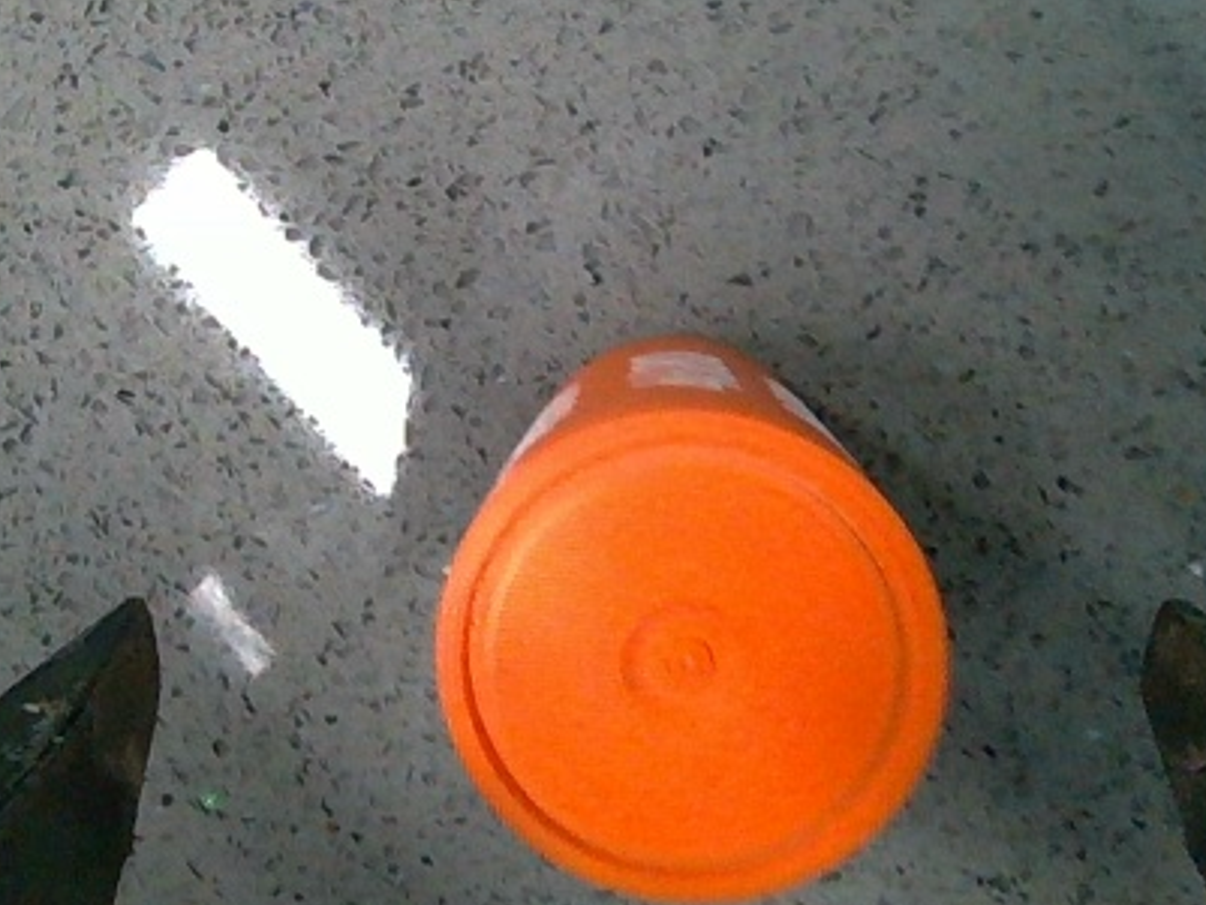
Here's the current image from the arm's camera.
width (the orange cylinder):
4.5 centimetres.
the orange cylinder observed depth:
10.5 centimetres.
